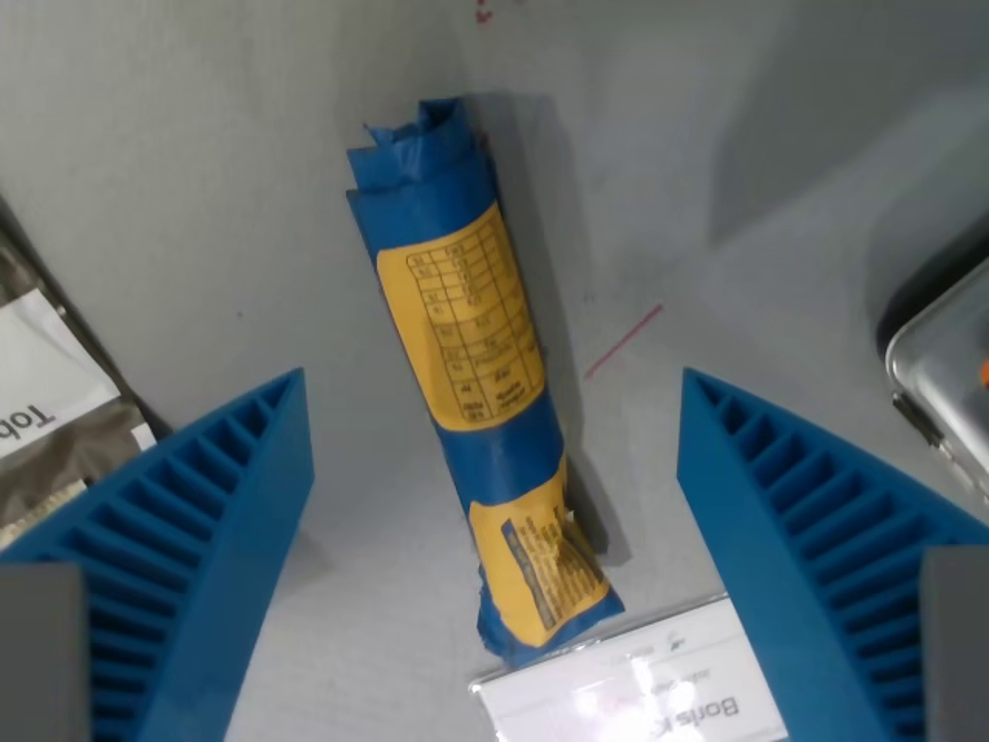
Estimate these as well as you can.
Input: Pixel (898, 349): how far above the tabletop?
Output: Approx. 0.6 in.
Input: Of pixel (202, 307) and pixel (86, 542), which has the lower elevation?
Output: Pixel (202, 307).
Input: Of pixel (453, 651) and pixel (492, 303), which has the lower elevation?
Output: Pixel (453, 651).
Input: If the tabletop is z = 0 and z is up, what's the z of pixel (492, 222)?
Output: Approx. 1.0 in.
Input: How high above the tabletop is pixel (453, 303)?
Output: Approx. 1.3 in.
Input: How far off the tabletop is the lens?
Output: Approx. 9.5 in.
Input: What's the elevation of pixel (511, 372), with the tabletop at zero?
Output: Approx. 1.2 in.
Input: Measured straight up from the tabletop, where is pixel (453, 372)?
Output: Approx. 1.2 in.
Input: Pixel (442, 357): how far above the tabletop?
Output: Approx. 1.2 in.
